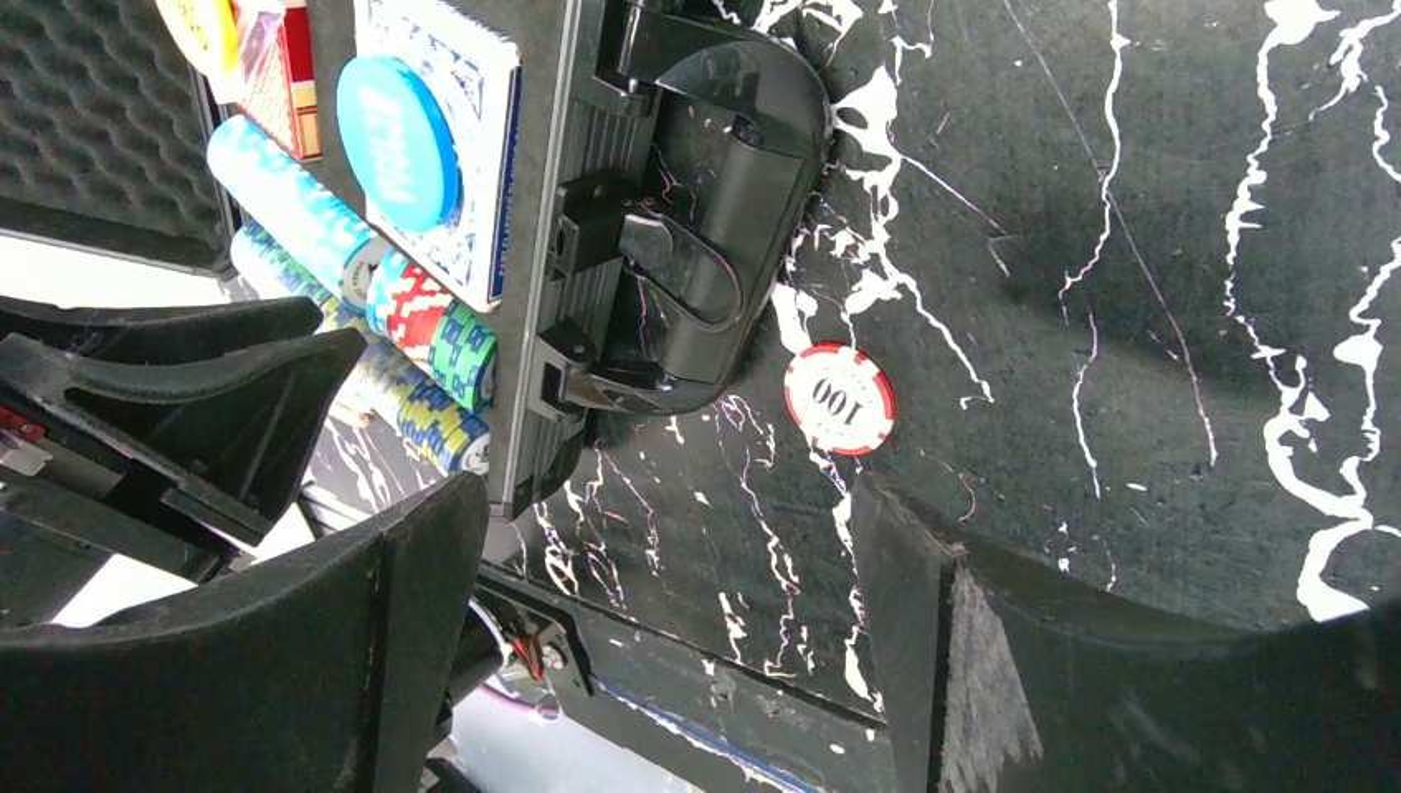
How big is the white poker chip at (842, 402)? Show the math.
Physical size ≈ 3.9 cm
Edge pixels: (808, 351), (873, 448)
Size in pixels = √((873 − 808)² + (448 − 351)²) = 117 px
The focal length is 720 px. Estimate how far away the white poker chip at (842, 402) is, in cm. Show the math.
Depth = focal length × physical size / size in pixels = 720 × 3.9 / 117 = 24.0 cm
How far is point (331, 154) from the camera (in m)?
0.274
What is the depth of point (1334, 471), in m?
0.161
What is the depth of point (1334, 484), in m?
0.162
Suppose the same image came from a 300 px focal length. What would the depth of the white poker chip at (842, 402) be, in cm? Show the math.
Depth = focal length × physical size / size in pixels = 300 × 3.9 / 117 = 10.0 cm
